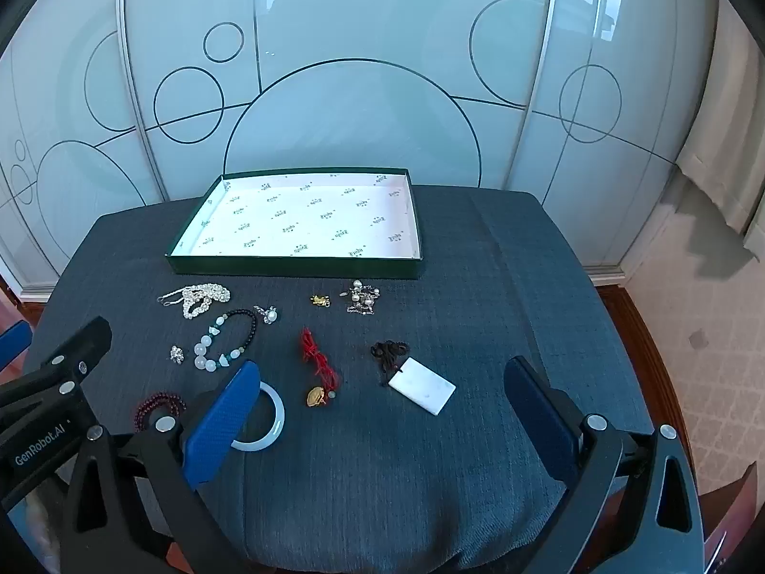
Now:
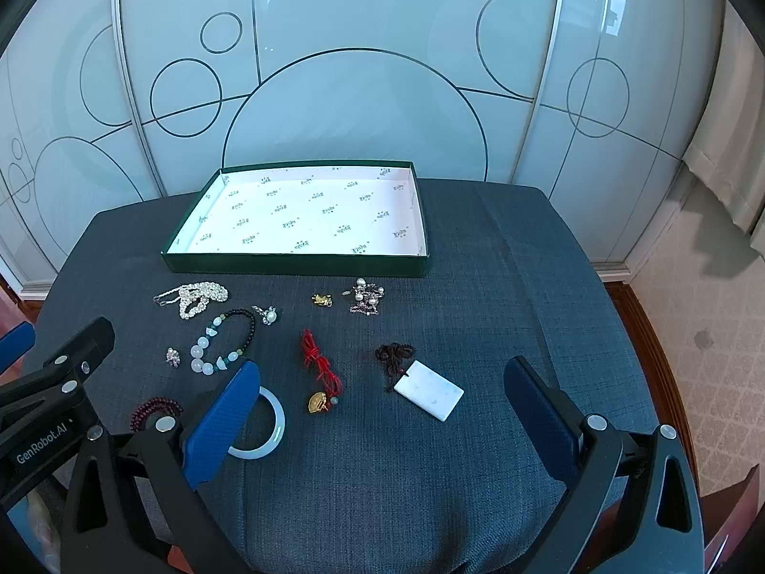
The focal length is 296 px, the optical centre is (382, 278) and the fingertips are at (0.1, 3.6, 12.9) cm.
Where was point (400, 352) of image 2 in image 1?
[395, 349]
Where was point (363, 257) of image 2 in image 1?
[359, 260]
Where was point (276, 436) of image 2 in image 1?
[276, 429]
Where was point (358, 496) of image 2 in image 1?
[354, 486]
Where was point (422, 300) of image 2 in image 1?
[416, 300]
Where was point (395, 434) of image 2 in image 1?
[389, 427]
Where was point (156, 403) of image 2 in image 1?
[159, 398]
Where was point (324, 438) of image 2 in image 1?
[322, 430]
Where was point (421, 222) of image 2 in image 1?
[415, 227]
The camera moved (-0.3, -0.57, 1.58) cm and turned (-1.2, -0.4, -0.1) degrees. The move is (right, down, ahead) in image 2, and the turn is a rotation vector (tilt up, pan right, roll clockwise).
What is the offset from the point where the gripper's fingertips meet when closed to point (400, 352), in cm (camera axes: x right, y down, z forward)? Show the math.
Same point in image 1: (395, 349)
Lens distortion: small
Corrected for the turn = (395, 349) rotated by (1.2, 0.4, 0.1) degrees = (397, 343)
Shift in y = 343 - 352 = -9 px, too small to triangulate
Depth ~ 26.7 cm
Right of the camera = (x - centre x) * depth / focal length = (400 - 382) * 26.7 / 296 = 1.6 cm
Down from the camera = (y - centre y) * depth / focal length = (352 - 278) * 26.7 / 296 = 6.7 cm
Offset = (right, down, depth) - fingertips = (1.6, 6.7, 26.7) - (0.1, 3.6, 12.9) = (1.5, 3.1, 13.8) cm
Would closing now pinch that exact spot? no
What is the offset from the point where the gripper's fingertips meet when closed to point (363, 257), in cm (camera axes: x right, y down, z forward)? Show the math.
Same point in image 1: (359, 260)
Lens distortion: small
Corrected for the turn = (359, 260) rotated by (1.2, 0.4, 0.1) degrees = (361, 254)
Shift in y = 254 - 257 = -3 px, too small to triangulate
Depth ~ 30.6 cm
Right of the camera = (x - centre x) * depth / focal length = (363 - 382) * 30.6 / 296 = -2.0 cm
Down from the camera = (y - centre y) * depth / focal length = (257 - 278) * 30.6 / 296 = -2.2 cm
Offset = (right, down, depth) - fingertips = (-2.0, -2.2, 30.6) - (0.1, 3.6, 12.9) = (-2.1, -5.8, 17.7) cm
Would closing now pinch that exact spot? no
